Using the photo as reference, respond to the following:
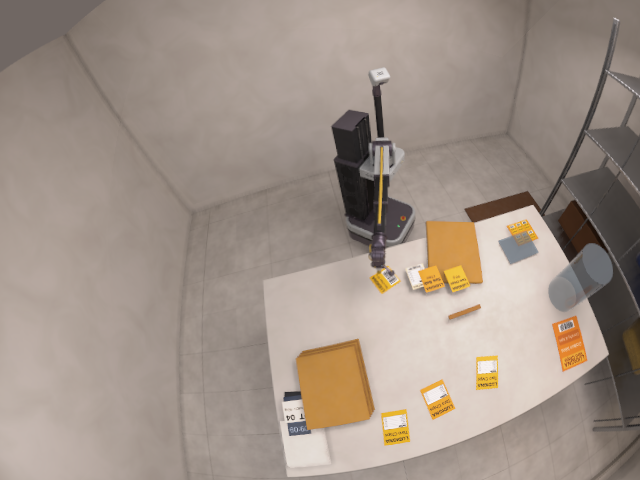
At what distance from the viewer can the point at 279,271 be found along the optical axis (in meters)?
2.600

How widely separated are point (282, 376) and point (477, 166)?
3051 mm

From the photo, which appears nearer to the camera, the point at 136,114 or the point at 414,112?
the point at 136,114

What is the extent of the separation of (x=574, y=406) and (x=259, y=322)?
298.6 centimetres

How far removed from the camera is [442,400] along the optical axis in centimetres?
109.1

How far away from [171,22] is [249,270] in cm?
250.3

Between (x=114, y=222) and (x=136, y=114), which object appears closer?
(x=114, y=222)

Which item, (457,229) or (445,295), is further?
(457,229)

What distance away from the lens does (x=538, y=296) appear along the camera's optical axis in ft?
4.019

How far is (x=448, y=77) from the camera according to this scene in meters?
2.345

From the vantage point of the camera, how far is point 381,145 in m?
1.709

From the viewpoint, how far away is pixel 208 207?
3.362 meters

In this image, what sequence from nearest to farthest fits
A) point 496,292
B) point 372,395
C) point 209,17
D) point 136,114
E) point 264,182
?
point 372,395
point 496,292
point 209,17
point 136,114
point 264,182

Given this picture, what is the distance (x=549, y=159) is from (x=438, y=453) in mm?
3323

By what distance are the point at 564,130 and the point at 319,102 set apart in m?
2.761

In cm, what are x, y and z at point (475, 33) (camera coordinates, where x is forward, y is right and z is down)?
(189.2, 161.8, -214.9)

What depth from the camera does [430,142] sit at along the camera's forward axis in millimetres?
3085

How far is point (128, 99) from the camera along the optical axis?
1932mm

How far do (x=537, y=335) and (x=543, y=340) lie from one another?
5.3cm

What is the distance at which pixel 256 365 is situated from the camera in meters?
2.119

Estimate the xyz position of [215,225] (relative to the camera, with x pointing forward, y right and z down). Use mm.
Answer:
(3157, -1289, -179)

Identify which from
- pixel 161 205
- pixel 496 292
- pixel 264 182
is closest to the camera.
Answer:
pixel 496 292

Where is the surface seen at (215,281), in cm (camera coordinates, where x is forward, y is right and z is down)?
(269.6, -110.9, 44.0)
